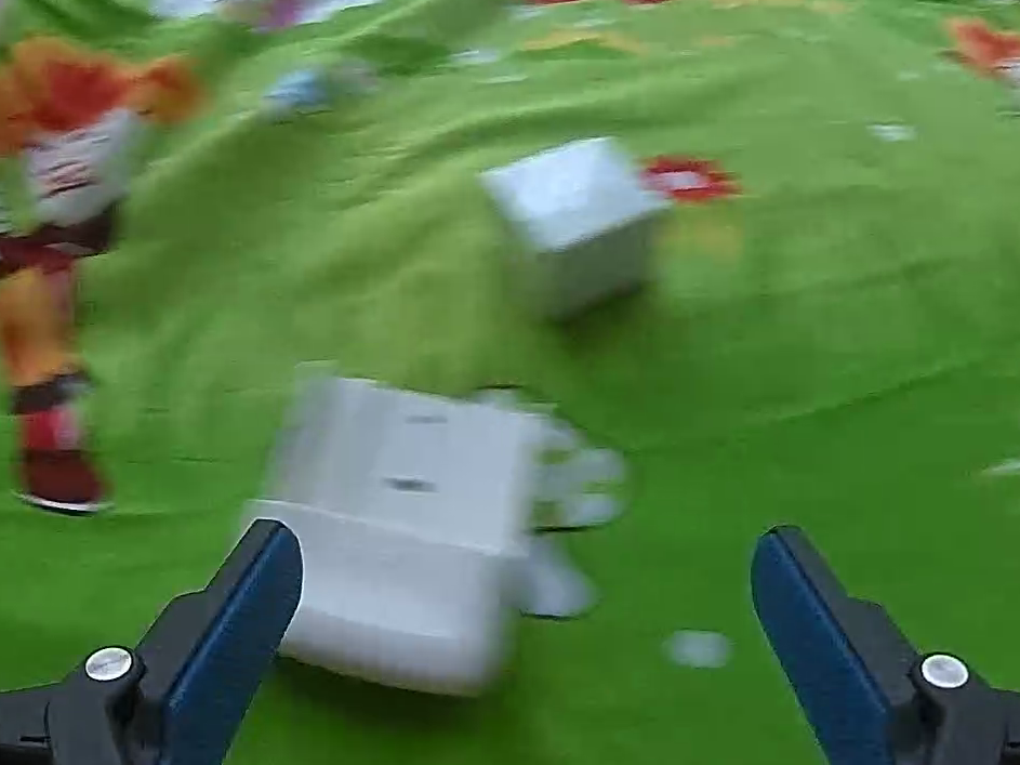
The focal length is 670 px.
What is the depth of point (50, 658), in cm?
12.2
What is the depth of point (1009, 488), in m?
0.178
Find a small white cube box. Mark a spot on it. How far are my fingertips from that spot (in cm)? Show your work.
Where the fingertips would meet: at (522, 520), depth ≈ 13.1 cm
Small white cube box: at (574, 227), depth ≈ 19.1 cm
Forward = object depth − fingertip depth = 19.1 − 13.1 = 6.0 cm
Right of the fingertips ≈ 1.5 cm
Down from the fingertips ≈ -6.9 cm
Distance = √(forward² + right² + down²) = √(6.0² + 1.5² + (-6.9)²) = 9.3 cm
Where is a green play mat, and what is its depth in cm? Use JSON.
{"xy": [807, 357], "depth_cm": 20.7}
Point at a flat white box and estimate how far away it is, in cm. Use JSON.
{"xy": [407, 530], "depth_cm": 14.9}
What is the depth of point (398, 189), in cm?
24.7
